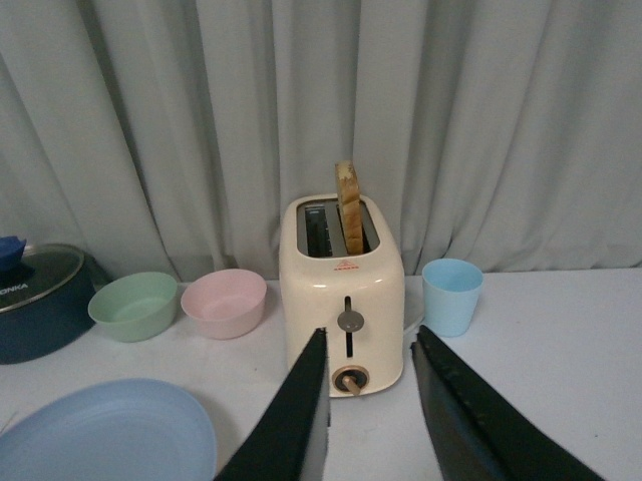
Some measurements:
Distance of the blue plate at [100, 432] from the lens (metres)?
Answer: 0.413 metres.
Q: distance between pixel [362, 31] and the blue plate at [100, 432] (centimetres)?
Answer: 50.7 centimetres.
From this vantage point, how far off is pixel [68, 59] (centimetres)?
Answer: 44.1 centimetres.
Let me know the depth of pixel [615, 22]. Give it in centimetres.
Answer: 43.1 centimetres.
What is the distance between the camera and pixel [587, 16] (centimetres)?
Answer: 43.2 centimetres.
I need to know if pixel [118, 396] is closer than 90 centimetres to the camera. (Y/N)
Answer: Y.
